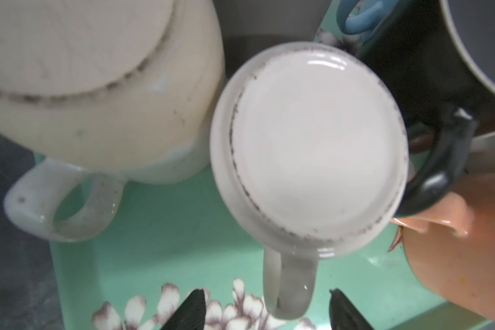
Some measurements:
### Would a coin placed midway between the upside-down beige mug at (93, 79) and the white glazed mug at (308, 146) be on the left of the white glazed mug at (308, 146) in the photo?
yes

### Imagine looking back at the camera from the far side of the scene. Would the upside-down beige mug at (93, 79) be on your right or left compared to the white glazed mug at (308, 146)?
right

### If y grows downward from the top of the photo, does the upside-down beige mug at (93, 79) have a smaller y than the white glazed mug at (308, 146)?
yes

